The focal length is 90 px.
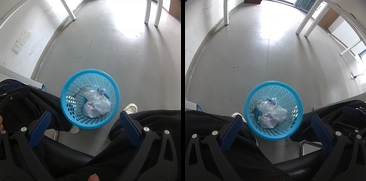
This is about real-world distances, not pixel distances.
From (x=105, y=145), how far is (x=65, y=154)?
386mm

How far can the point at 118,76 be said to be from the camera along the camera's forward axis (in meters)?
0.58

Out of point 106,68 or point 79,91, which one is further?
point 106,68

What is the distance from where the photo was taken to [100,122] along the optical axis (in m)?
0.33

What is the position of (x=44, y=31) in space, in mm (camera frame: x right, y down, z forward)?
(-508, -657, 684)

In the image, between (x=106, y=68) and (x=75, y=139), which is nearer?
(x=75, y=139)

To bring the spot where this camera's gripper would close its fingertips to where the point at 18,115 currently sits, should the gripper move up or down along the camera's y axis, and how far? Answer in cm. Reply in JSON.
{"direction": "down", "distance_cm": 3.2}

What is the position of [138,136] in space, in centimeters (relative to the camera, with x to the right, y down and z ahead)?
(4.7, 4.5, 6.5)

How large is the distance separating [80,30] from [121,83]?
75.7cm

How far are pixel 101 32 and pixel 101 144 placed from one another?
972mm

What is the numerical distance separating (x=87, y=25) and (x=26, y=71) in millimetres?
852

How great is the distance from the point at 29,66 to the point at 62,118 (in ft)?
2.20

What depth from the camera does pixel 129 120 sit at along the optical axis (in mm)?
89

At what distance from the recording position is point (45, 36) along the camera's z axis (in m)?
0.73

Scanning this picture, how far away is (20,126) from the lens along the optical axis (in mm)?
145

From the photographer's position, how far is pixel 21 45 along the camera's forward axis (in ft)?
1.64

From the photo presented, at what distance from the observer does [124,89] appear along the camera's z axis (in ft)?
1.79

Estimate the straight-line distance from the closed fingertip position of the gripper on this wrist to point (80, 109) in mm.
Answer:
377

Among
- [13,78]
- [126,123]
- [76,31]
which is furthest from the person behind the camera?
[76,31]

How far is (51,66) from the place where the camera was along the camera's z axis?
2.511 ft

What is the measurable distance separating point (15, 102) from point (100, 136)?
500mm

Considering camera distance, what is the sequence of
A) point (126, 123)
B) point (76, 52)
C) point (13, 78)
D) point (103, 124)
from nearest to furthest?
point (126, 123) < point (103, 124) < point (13, 78) < point (76, 52)

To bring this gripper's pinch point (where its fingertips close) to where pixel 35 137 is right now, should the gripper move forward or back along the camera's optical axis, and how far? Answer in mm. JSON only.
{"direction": "back", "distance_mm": 65}

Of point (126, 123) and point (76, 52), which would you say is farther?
point (76, 52)

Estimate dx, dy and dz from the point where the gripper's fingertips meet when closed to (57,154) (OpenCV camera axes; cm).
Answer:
(-7.5, 13.5, 3.3)

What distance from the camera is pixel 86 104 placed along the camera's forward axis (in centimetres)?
47.7

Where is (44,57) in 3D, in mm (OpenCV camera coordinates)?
(-520, -370, 813)
